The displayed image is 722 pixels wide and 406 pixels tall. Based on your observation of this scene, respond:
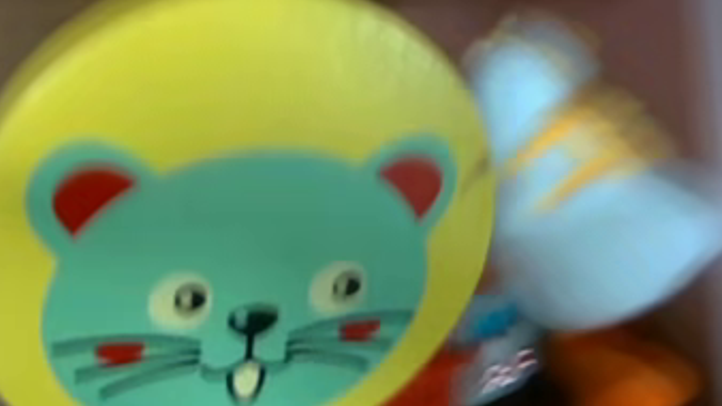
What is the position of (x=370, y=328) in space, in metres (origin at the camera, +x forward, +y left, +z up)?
(0.087, -0.001, -0.016)

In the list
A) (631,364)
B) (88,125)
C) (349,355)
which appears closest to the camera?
(88,125)

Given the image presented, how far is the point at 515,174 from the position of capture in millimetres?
295

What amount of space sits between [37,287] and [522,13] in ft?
1.07

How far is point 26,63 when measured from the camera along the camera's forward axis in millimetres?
276

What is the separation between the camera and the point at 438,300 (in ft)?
0.30

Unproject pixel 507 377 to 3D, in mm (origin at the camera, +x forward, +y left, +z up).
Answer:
(281, -57, -69)

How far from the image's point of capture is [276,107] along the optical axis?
0.07 metres

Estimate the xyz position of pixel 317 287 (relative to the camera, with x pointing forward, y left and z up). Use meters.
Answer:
(0.081, 0.005, -0.010)

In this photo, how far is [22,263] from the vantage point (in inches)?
2.65

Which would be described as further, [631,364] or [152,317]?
[631,364]

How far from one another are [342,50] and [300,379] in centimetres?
4.0

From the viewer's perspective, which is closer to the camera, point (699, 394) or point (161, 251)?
point (161, 251)

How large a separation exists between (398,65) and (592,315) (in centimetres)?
24.7

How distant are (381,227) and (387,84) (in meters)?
0.02

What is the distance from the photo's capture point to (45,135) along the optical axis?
0.07 meters

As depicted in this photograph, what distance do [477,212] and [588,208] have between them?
0.721 ft

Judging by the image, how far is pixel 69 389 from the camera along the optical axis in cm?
7.4

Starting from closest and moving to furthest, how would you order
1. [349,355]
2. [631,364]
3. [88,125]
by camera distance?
[88,125] → [349,355] → [631,364]

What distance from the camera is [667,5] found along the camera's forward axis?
301 millimetres

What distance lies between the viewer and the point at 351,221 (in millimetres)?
79

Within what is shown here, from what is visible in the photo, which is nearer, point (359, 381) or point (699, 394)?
point (359, 381)

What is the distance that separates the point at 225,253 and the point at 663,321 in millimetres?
275
